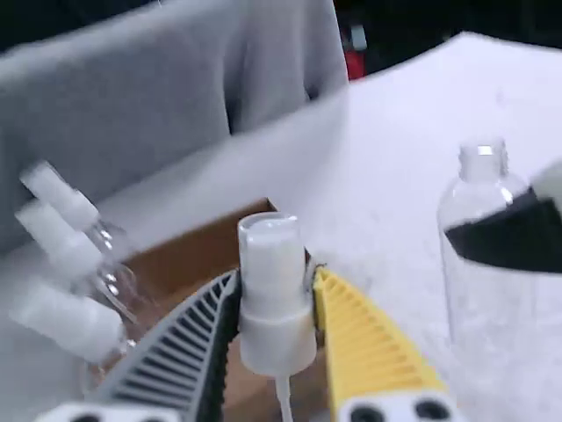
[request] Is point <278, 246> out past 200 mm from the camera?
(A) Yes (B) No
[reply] (B)
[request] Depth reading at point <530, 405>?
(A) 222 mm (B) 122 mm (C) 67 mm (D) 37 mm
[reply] (A)
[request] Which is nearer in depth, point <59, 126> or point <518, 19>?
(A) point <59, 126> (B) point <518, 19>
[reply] (A)
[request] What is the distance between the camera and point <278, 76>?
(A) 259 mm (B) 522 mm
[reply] (B)
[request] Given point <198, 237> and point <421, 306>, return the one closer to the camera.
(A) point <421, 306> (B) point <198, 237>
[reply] (A)
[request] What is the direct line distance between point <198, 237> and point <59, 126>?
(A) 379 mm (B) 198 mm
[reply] (B)
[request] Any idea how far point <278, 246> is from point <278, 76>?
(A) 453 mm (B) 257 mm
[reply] (A)
